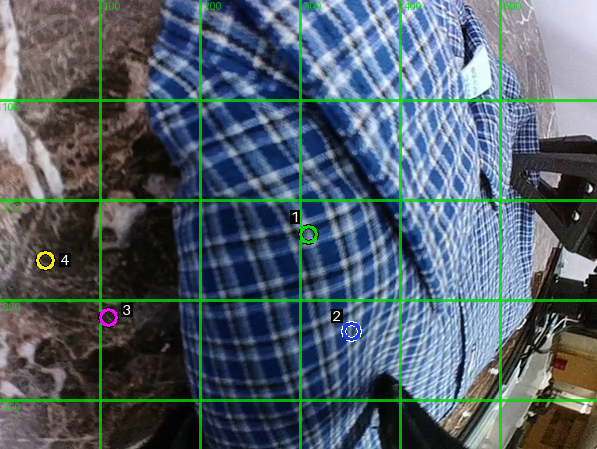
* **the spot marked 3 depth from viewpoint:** 7.7cm.
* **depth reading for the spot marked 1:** 6.2cm.
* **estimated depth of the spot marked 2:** 6.8cm.
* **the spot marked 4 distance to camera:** 6.6cm.
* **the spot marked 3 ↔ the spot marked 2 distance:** 6.5cm.
